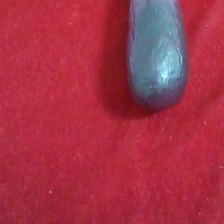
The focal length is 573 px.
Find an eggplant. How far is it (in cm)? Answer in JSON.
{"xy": [154, 25], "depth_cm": 38.8}
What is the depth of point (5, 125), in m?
0.393
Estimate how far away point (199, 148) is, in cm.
38.1
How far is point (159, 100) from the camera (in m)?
0.373
